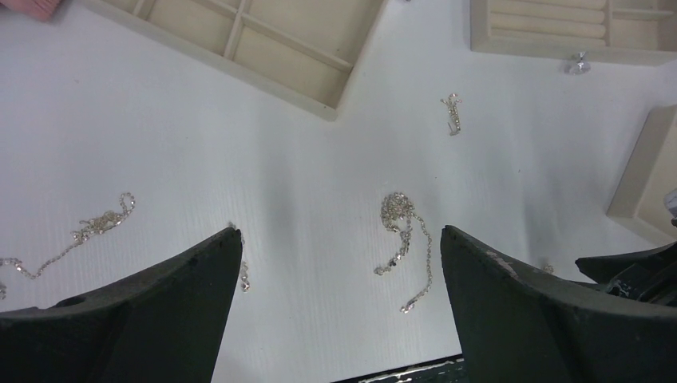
> In a 180-degree rotated copy of this photo, is the gripper to the left of the earring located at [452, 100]?
no
> If the arm jogs its gripper a bit to the left in the camera image, does that move it toward or away from the earring?
away from
